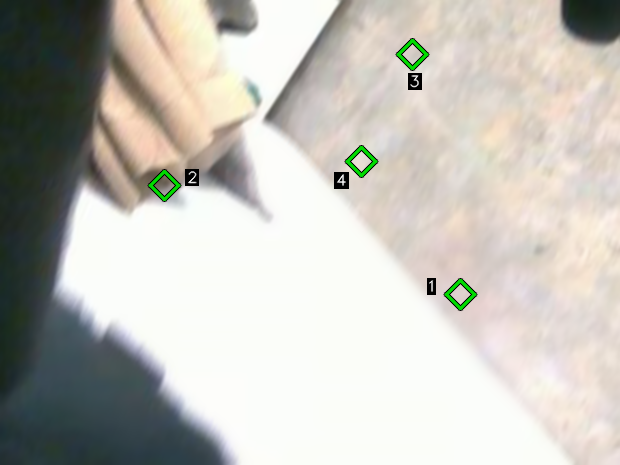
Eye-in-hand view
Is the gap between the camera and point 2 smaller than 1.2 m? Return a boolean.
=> True
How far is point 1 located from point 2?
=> 0.287 m.
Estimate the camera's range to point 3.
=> 0.826 m.
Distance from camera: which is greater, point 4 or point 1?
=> Point 4.
